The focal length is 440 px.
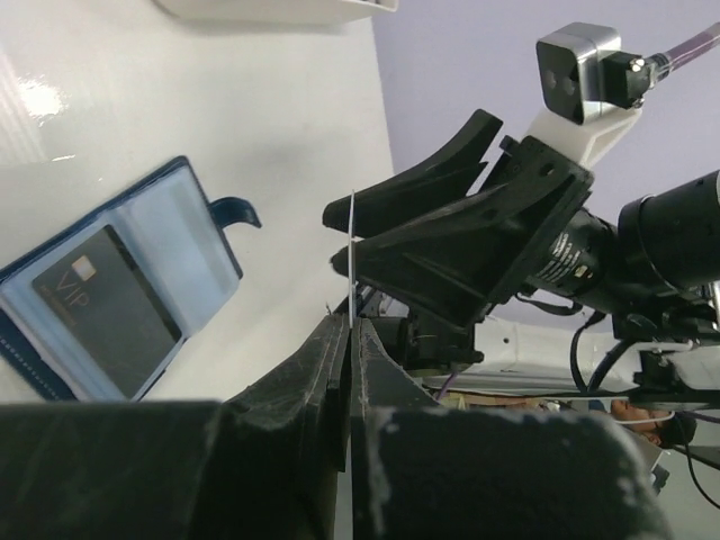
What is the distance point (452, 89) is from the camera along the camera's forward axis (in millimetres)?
708

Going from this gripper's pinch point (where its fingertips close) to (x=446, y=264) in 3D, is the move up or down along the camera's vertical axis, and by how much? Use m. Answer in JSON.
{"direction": "up", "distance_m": 0.021}

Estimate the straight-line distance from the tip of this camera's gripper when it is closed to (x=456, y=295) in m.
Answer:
0.097

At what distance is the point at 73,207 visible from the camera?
0.749ft

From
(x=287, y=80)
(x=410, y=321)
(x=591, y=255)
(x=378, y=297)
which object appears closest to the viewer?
(x=591, y=255)

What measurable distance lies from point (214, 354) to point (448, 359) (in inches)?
10.09

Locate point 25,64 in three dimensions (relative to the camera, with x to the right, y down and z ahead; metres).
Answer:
(-0.161, -0.100, 0.208)

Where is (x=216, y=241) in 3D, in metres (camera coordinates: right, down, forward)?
(-0.104, -0.023, 0.313)

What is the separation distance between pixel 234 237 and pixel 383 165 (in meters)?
0.399

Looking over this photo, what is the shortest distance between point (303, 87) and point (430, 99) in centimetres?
33.0

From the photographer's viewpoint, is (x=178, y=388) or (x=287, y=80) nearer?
(x=178, y=388)

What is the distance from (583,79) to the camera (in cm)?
20.8

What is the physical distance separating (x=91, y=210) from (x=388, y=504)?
0.261 metres

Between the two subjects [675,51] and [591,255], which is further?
[591,255]

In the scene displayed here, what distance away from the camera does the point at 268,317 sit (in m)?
0.393

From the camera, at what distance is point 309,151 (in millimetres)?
473

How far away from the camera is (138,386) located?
25.1 centimetres

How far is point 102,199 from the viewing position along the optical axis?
0.244 meters

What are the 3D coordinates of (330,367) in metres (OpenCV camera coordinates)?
(-0.007, 0.020, 0.096)

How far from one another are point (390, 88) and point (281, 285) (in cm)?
47.4

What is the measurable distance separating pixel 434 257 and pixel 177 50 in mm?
232

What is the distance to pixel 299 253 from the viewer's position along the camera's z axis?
17.62 inches

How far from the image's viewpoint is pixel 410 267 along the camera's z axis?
221mm

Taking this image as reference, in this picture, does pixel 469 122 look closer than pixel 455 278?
No

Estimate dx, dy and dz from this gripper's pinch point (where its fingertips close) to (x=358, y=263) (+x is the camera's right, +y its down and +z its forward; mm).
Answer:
(3, -21, 66)

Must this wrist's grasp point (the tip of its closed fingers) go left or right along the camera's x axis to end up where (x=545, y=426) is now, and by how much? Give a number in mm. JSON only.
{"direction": "right", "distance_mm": 18}

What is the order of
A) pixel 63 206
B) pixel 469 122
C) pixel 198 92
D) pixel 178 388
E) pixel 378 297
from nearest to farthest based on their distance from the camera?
pixel 63 206
pixel 469 122
pixel 178 388
pixel 198 92
pixel 378 297
